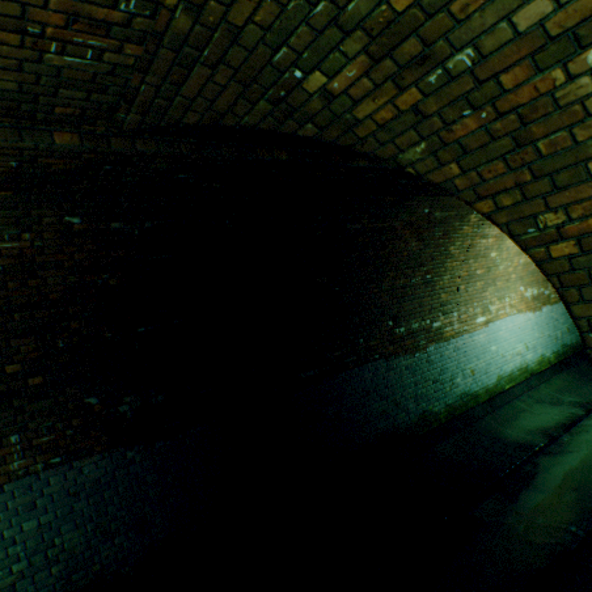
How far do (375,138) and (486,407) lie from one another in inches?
326

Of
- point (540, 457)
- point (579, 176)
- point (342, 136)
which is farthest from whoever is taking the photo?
point (540, 457)

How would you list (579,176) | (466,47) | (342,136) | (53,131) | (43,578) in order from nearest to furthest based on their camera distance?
(466,47) → (579,176) → (342,136) → (53,131) → (43,578)

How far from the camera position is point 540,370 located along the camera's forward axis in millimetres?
10641

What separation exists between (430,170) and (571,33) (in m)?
0.90

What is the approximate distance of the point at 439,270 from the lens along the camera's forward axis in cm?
831

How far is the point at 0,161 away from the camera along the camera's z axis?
2.75 meters

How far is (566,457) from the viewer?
7.01 metres

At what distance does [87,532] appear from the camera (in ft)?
15.4

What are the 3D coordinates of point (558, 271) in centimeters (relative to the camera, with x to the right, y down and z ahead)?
(148, -13, 227)

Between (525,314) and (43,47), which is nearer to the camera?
(43,47)

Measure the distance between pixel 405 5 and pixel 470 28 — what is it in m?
0.28

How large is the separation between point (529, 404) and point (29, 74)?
34.4ft

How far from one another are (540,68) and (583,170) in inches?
20.6

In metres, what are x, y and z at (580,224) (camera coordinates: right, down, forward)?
(1.46, -0.36, 2.08)

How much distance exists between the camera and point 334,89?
224cm

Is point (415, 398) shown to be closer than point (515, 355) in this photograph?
Yes

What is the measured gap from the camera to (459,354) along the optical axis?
8809 mm

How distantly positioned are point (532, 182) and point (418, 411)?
21.4 ft

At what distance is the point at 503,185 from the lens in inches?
87.6

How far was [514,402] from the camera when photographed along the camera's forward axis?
9.31m

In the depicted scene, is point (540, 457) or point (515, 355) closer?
point (540, 457)

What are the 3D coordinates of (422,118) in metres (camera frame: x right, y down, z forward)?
(0.66, -0.90, 2.19)
